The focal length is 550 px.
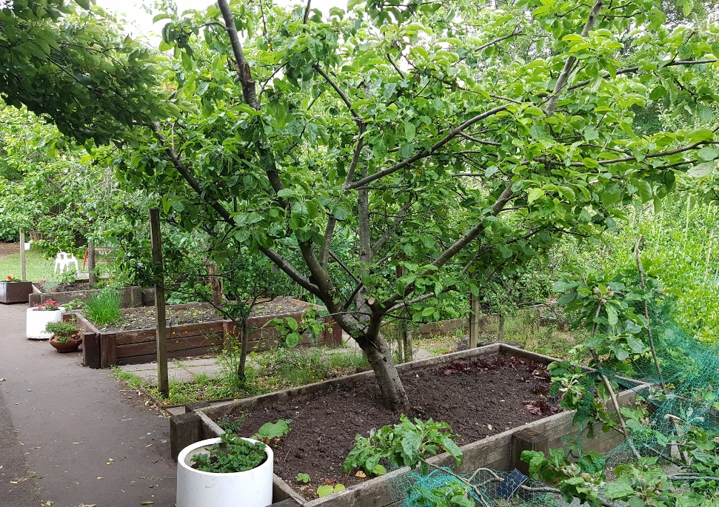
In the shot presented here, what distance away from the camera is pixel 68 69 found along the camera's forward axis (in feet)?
10.3

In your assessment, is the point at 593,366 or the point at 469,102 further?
the point at 469,102

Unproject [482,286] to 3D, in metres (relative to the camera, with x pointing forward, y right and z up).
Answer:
(4.54, 1.02, -0.27)

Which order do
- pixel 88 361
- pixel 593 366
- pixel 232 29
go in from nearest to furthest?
1. pixel 593 366
2. pixel 232 29
3. pixel 88 361

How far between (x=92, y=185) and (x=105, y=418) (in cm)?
486

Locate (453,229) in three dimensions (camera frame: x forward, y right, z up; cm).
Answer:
(453, 78, 20)

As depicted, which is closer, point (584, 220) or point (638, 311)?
point (584, 220)

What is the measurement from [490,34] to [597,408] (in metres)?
2.98

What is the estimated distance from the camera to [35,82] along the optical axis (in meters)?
3.16

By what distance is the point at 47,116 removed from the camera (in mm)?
3708

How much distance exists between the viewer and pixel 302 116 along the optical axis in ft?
10.3

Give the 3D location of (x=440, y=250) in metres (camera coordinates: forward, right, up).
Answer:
(4.68, 0.69, 0.03)

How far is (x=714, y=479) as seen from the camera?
2121 millimetres

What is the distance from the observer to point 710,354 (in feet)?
12.7

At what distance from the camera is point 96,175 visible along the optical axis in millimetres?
9173

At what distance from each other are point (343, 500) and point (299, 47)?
2464 mm

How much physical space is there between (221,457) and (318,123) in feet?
6.82

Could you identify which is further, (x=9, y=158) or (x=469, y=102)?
(x=9, y=158)

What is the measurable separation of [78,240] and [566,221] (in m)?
10.7

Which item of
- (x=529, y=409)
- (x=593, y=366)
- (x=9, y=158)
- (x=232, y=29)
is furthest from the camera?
(x=9, y=158)

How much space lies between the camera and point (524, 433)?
401 cm

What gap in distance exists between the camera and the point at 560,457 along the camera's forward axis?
2.60 meters

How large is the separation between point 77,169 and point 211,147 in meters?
6.53
